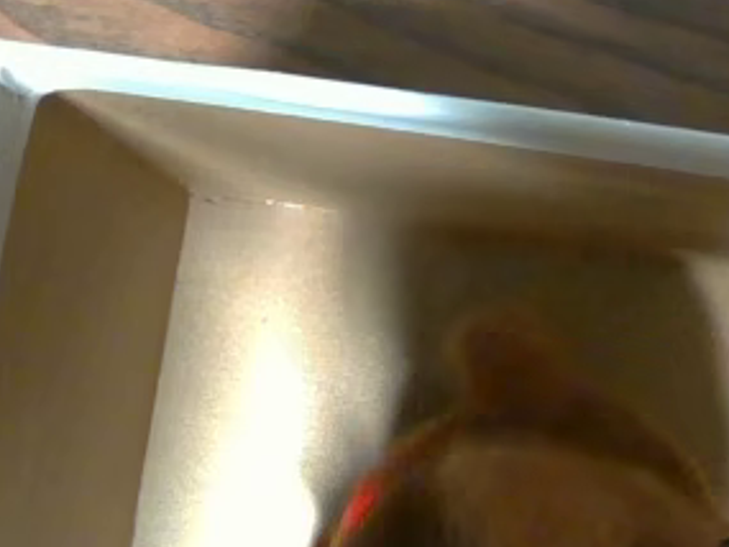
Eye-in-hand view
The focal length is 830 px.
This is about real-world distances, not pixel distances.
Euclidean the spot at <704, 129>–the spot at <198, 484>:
15.2 centimeters
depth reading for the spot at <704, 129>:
20.6 centimeters
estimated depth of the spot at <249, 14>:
21.3 centimeters
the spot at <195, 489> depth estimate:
20.3 centimeters
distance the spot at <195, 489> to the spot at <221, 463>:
0.9 centimeters
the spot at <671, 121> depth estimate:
20.6 centimeters
